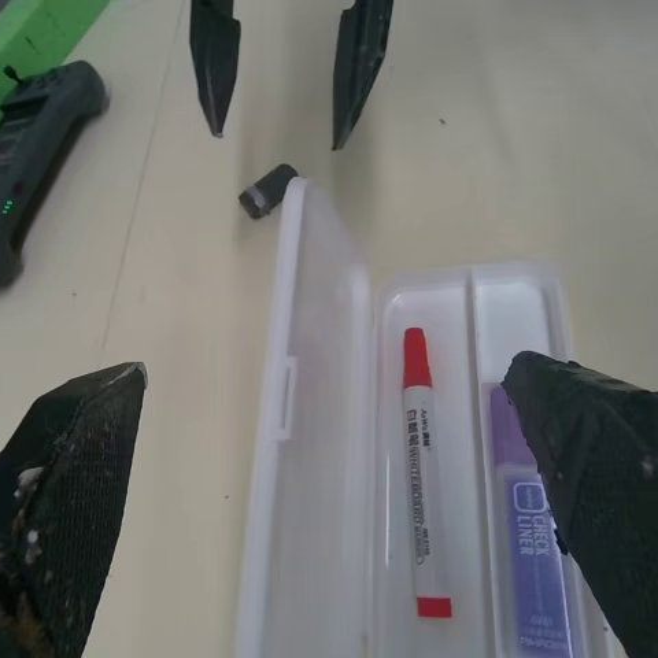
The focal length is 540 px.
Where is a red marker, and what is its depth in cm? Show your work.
Location: (424, 479)
Edge pixels: (410, 328), (435, 617)
Size in the image = √((435 − 410)² + (617 − 328)²) = 290 px
Real size ≈ 12.7 cm
Depth = focal length × real size / size in the image = 540 × 12.7 / 290 = 23.6 cm
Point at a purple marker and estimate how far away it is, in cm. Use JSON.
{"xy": [533, 588], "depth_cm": 20.1}
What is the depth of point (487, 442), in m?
0.23
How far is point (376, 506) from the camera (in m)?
0.24
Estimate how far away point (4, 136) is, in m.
0.45
